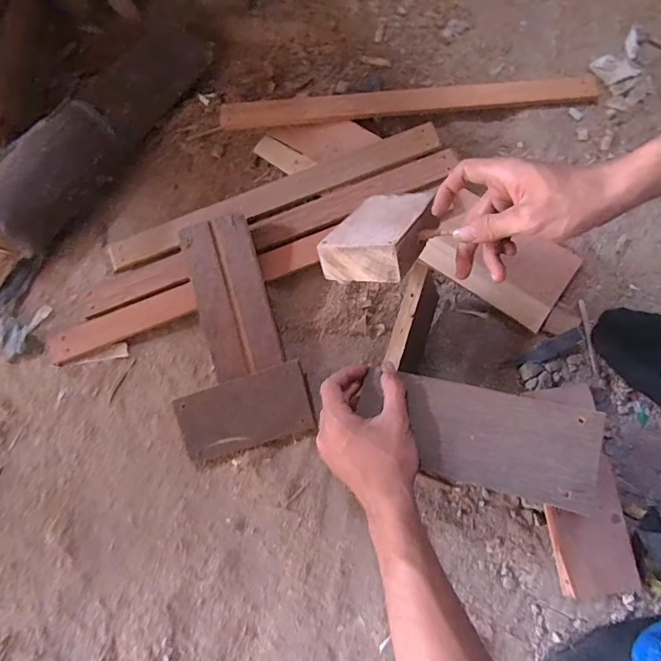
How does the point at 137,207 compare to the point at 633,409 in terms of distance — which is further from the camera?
the point at 137,207

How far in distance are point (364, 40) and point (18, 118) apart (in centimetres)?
53.3

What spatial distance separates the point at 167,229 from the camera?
599 mm

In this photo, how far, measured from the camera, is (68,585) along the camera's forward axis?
500 mm

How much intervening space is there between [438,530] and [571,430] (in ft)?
0.654

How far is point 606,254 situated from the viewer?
0.552m

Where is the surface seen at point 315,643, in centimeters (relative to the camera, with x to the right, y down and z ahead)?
(-1.4, 32.5, 46.0)

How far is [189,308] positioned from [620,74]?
695 millimetres

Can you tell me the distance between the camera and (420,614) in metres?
0.272

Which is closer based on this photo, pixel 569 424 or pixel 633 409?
pixel 569 424

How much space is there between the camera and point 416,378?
41.8cm

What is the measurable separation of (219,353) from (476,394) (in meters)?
0.294

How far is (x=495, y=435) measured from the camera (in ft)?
1.223

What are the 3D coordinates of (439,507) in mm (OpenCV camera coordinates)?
(122, 197, 483)

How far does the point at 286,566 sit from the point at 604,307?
48.0 centimetres

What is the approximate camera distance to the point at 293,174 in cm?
59.8

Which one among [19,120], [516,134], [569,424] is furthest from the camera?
[19,120]

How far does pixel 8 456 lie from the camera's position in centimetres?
54.4

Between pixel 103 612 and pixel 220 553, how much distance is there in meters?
0.133

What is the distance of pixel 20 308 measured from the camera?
58.6cm

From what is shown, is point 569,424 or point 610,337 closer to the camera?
point 569,424

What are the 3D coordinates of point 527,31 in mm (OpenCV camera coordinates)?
(302, -455, 660)

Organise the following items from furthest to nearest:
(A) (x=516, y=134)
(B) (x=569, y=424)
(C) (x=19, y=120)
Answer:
1. (C) (x=19, y=120)
2. (A) (x=516, y=134)
3. (B) (x=569, y=424)
